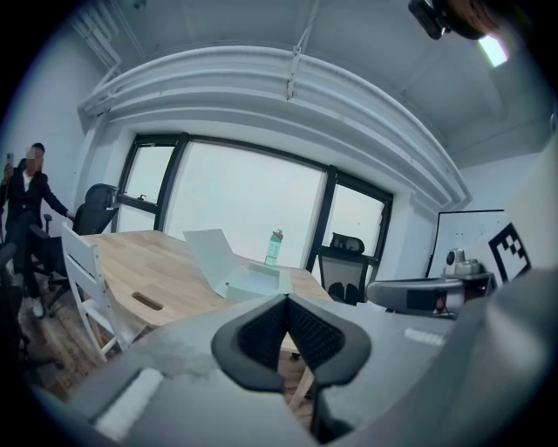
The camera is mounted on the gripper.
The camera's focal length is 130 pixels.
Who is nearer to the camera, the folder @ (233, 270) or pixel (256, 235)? folder @ (233, 270)
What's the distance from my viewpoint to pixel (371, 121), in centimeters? 74.7
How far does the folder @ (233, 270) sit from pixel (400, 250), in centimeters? 153.9
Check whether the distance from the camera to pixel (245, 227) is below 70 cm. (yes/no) no
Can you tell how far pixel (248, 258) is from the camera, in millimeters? 949
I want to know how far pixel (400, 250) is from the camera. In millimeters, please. 1077
